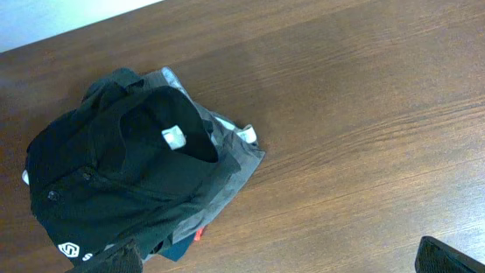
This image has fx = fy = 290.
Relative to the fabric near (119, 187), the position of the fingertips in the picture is lower.
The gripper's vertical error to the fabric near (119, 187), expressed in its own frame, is 11.8 cm down.
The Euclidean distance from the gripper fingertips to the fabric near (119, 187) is 31.7 cm.
